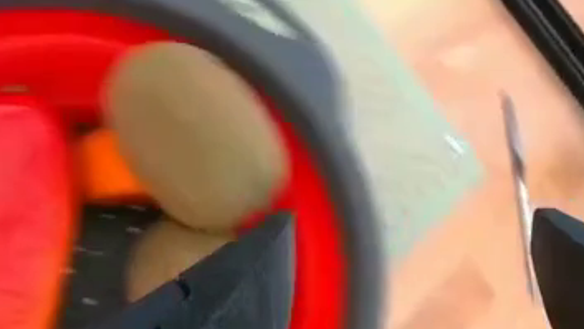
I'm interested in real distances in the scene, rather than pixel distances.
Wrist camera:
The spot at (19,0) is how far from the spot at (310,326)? approx 153 mm
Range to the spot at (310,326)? Roughly 199 mm.
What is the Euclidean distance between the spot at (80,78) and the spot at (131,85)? It's about 41 mm.
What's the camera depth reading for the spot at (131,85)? Somewhere near 188 mm.
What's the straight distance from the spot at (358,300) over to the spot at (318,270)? Estimated: 23 mm.
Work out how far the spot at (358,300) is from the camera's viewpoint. About 189 mm from the camera.
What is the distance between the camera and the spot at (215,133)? Its depth is about 184 mm.
